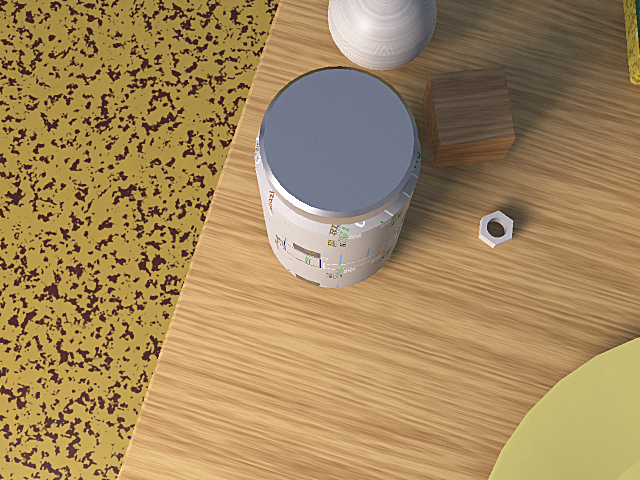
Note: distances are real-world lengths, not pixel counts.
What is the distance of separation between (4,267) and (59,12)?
0.390 m

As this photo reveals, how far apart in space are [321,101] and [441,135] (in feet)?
0.396

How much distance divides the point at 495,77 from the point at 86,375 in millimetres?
1034

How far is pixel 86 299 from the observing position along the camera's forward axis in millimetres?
1471

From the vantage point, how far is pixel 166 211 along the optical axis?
150.1cm

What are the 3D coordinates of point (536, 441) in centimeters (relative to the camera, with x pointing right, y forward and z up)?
(10.5, 51.6, -9.8)

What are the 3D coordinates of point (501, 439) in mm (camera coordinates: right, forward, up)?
(91, 532, -100)

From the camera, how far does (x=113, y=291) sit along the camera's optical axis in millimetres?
1474

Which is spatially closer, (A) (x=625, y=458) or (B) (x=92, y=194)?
(A) (x=625, y=458)

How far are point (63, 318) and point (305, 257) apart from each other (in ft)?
3.427

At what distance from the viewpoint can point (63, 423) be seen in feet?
4.699

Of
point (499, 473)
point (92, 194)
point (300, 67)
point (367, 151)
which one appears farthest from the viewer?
point (92, 194)

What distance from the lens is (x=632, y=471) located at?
52.5 cm

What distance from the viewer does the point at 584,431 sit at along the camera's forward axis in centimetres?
52.1

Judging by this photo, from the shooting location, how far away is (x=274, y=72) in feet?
1.891

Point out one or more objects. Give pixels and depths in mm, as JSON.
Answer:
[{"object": "nut", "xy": [503, 222], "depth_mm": 552}, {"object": "jar", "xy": [336, 174], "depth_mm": 416}]

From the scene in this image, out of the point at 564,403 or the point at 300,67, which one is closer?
the point at 564,403

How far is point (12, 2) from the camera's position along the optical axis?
1573mm
